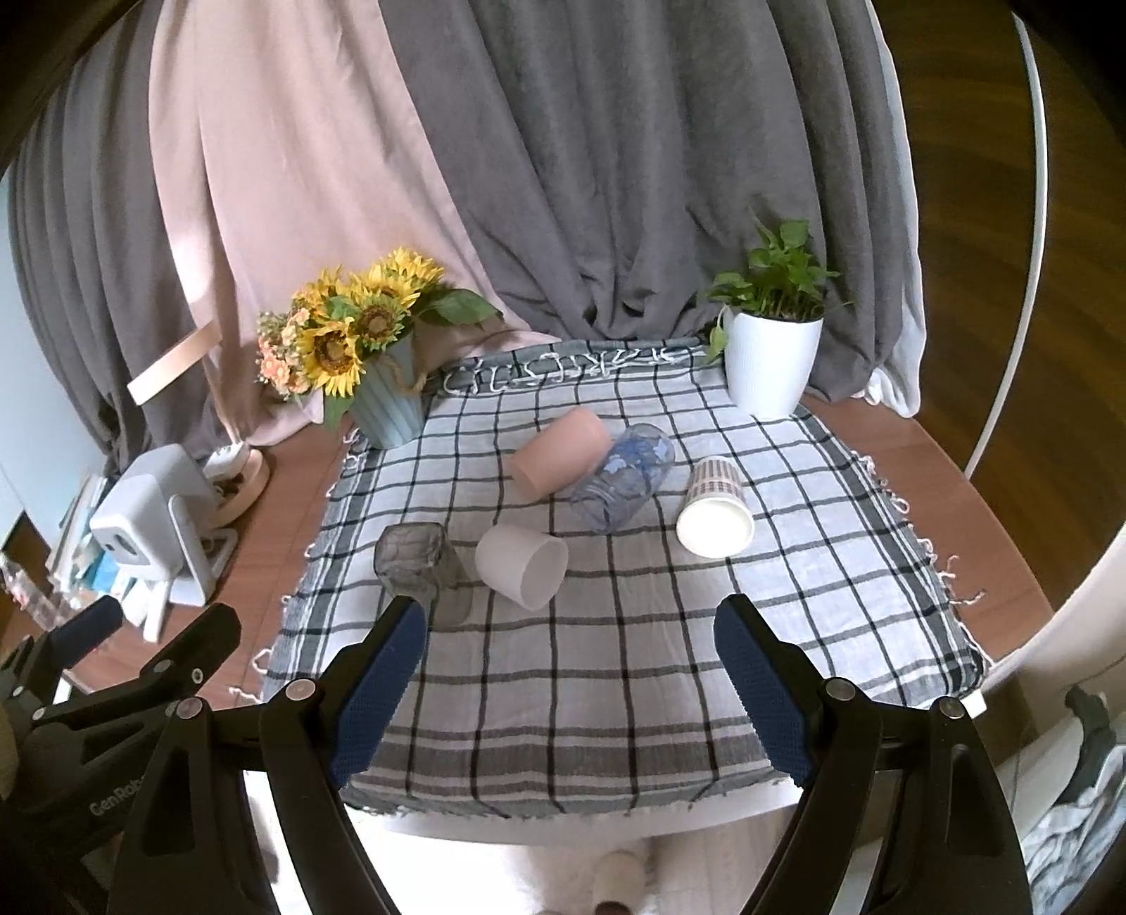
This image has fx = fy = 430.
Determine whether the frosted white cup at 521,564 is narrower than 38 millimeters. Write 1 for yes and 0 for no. 0
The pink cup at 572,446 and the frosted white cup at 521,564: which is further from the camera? Probably the pink cup.
